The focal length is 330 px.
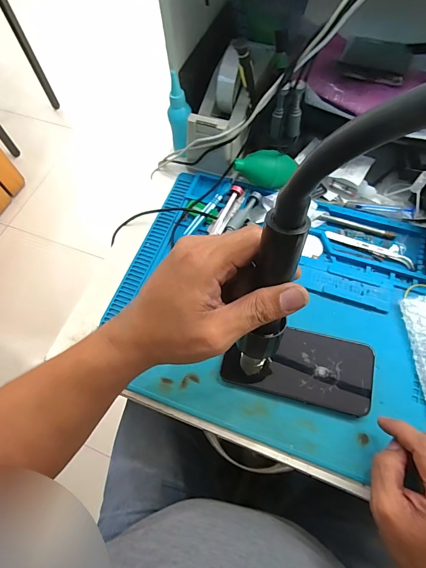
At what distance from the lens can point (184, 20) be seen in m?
0.427

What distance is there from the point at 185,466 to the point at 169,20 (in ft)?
2.018

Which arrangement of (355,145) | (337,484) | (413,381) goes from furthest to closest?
(413,381), (337,484), (355,145)

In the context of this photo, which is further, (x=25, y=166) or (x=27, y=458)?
(x=25, y=166)

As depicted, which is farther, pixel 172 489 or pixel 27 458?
pixel 172 489

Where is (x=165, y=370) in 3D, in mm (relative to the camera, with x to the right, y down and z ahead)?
(-54, 99, 381)

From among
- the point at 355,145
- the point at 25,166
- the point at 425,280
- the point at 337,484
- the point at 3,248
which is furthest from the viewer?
the point at 25,166

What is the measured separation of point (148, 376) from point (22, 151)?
163.6 cm

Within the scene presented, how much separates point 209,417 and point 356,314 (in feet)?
0.693

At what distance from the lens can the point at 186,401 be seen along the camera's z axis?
0.368 m

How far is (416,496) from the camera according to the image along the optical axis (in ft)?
0.906

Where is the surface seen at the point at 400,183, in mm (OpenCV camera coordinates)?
(268, -143, 476)

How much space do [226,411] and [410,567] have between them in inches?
7.75

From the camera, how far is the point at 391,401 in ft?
1.174

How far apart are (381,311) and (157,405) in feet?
0.936

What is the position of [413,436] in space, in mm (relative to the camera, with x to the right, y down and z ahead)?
(174, 132, 288)

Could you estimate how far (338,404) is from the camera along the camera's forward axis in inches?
13.78

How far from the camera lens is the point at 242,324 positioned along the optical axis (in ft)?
0.724

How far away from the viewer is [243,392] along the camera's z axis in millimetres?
368

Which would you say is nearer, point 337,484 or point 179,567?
point 179,567

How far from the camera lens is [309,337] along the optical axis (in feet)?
1.243

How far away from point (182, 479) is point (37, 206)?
1440 millimetres

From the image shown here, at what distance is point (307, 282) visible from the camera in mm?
415
